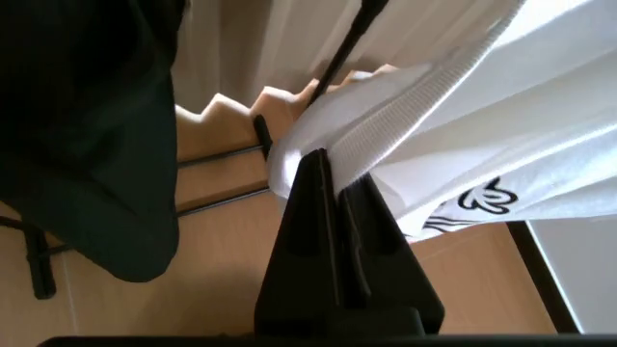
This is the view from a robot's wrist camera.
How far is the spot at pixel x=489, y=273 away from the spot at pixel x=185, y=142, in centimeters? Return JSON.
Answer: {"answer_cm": 131.3}
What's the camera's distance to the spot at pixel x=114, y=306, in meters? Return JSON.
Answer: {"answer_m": 0.926}
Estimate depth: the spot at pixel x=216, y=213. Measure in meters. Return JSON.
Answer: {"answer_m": 1.091}
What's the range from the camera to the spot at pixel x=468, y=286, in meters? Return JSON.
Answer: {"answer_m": 1.234}
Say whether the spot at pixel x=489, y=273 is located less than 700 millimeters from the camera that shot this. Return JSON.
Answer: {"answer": false}
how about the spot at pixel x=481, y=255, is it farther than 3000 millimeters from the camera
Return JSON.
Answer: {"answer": false}
